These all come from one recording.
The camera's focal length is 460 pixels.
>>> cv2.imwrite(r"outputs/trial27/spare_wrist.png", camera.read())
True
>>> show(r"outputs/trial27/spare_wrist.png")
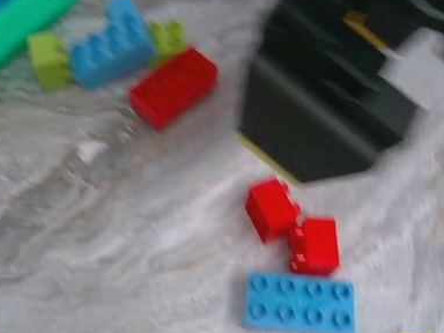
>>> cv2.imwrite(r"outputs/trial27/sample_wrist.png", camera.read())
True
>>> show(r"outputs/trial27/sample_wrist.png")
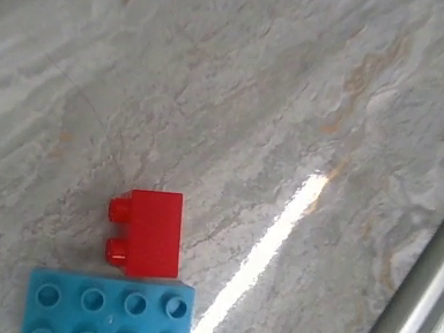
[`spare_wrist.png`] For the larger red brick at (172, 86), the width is 4.0cm.
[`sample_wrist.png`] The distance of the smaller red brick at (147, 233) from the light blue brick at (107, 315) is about 3.6cm.
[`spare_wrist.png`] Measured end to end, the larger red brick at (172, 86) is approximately 6.8cm.
